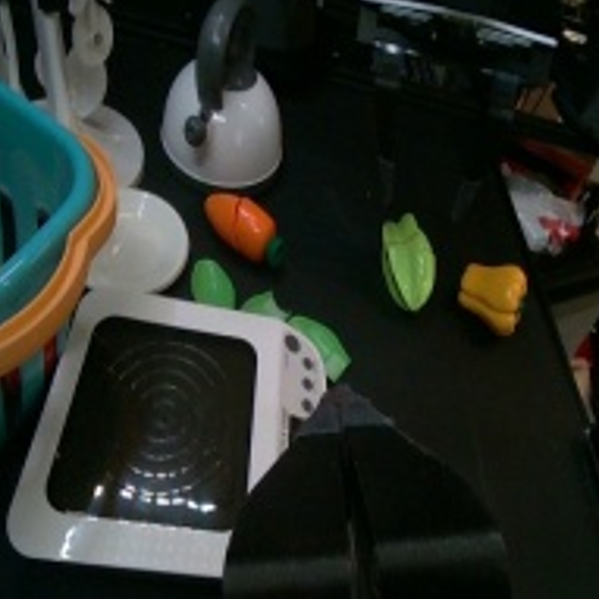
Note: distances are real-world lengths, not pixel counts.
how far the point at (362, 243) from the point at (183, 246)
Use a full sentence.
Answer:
From the point at (362, 243) to the point at (183, 246) it is 16.7 centimetres.
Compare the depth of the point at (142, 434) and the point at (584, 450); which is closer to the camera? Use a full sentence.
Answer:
Comparing the point at (142, 434) with the point at (584, 450), the nearer to the camera is the point at (142, 434).
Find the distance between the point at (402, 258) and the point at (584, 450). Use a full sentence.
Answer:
The point at (402, 258) and the point at (584, 450) sit about 19.2 centimetres from each other.
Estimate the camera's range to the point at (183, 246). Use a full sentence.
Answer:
The depth at the point at (183, 246) is 41.4 centimetres.
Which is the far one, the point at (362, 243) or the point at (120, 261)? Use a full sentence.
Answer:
Of the point at (362, 243) and the point at (120, 261), the more distant from the viewpoint is the point at (362, 243).
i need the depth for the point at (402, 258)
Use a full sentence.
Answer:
From the lens, the point at (402, 258) is about 42.3 centimetres away.
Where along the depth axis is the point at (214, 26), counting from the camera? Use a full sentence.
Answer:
The depth of the point at (214, 26) is 42.2 centimetres.
